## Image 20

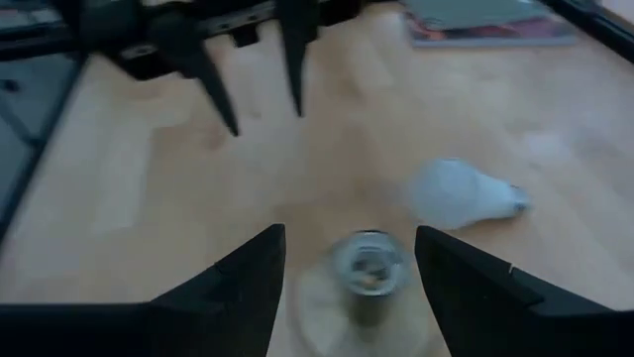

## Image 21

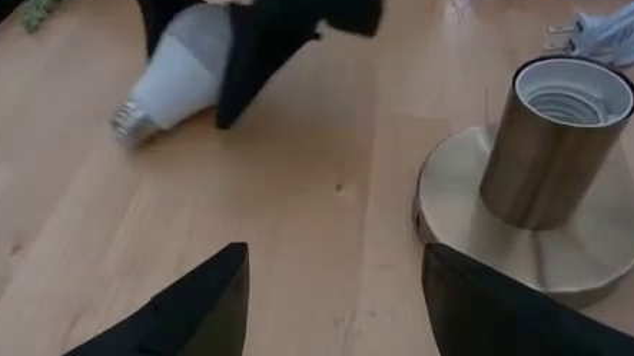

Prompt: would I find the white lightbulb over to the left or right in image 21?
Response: left

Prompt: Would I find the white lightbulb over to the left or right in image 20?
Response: right

